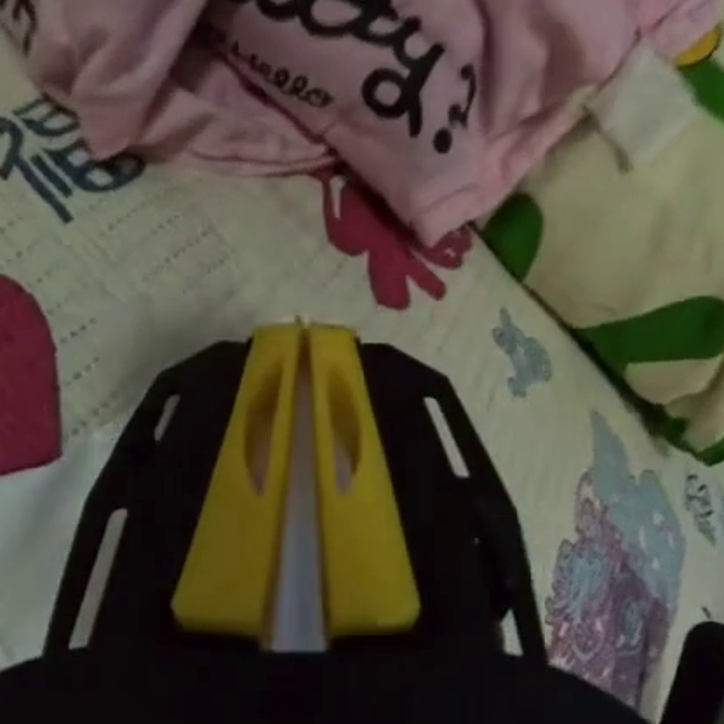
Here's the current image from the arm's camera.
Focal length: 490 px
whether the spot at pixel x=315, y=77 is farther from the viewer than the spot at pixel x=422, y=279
No.
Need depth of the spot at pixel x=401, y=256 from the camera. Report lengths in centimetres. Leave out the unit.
33.0
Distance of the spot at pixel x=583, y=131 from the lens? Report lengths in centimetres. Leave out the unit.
31.9
